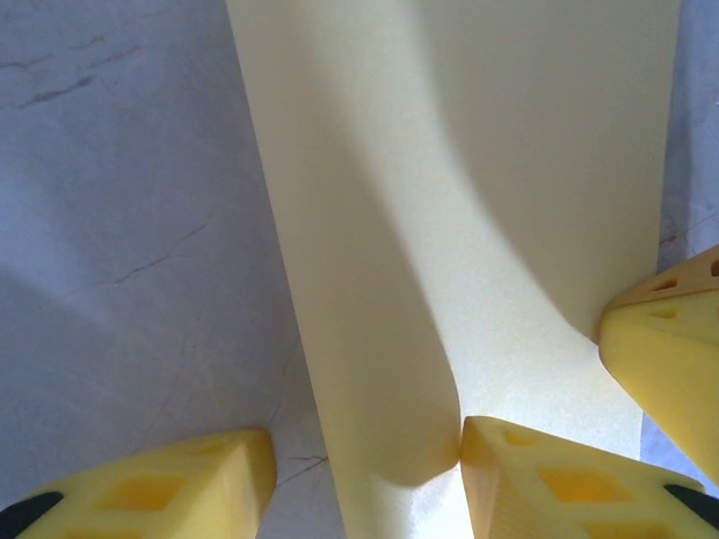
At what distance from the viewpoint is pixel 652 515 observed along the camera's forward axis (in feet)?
0.19

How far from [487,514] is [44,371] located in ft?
0.25

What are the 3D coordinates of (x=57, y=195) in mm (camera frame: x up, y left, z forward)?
(11, 44, 65)

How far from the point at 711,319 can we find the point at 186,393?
9.9cm

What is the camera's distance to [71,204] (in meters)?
0.07

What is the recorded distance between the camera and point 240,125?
7.0 centimetres

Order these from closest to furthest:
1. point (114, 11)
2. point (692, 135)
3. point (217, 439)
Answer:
point (114, 11)
point (217, 439)
point (692, 135)

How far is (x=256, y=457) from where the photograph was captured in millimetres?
87

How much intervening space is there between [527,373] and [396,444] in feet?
0.11

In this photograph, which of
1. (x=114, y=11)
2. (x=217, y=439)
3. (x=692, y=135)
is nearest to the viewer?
(x=114, y=11)

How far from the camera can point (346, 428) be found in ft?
0.30

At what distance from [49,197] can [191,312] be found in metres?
0.03

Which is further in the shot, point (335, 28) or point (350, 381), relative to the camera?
point (350, 381)

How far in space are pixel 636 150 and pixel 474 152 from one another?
4.0cm

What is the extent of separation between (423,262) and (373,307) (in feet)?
0.04

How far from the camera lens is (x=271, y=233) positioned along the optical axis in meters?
0.08

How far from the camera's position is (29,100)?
0.197 ft

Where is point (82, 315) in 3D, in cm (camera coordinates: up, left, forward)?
(-0.7, 4.4, 7.1)

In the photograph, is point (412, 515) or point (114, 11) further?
point (412, 515)

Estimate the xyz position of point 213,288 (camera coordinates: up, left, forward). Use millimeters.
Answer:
(-3, 25, 77)

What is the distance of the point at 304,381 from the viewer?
0.289 ft

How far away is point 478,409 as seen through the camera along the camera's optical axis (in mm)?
103
